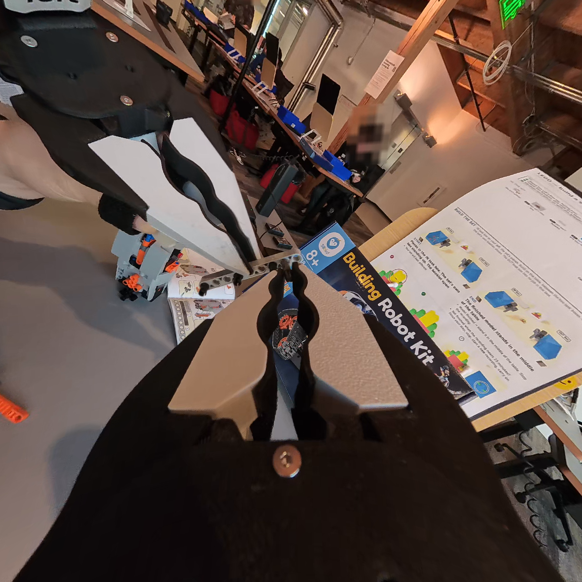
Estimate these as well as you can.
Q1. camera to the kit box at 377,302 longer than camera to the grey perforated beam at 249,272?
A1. Yep.

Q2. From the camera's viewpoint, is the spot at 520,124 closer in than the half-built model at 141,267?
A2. Nope.

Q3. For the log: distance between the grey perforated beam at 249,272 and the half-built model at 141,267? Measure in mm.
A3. ~229 mm.

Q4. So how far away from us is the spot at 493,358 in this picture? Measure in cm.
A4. ~35.0 cm.

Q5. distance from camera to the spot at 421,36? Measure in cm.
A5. ~265.1 cm.

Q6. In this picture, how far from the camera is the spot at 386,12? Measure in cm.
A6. ~483.2 cm.

